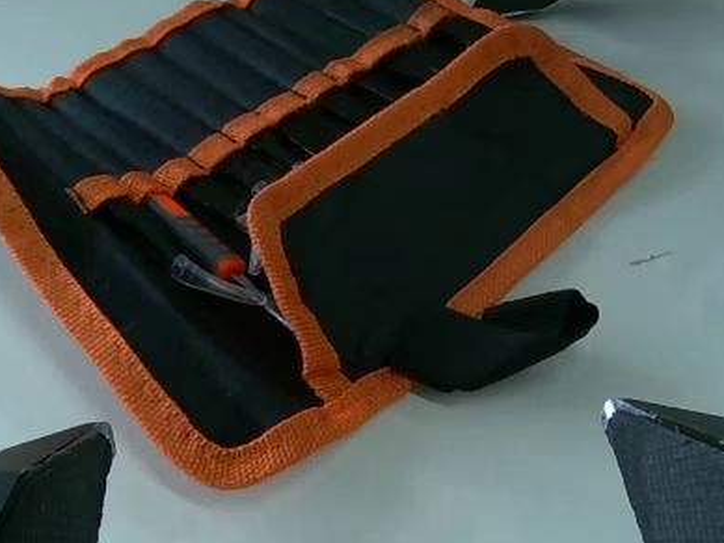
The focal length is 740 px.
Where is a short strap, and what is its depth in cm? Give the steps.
Position in the image: (512, 328)
Edges: (387, 361), (591, 329)
Span in pixels = sqrt((591 - 387)**2 + (361 - 329)**2) = 206 px
Physical span ~ 5.1 cm
Distance from the camera = focal length * physical span / span in pixels = 740 * 5.1 / 206 = 18.3 cm
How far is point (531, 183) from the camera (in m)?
0.22
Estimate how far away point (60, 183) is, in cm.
20.6
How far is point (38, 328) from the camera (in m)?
0.19
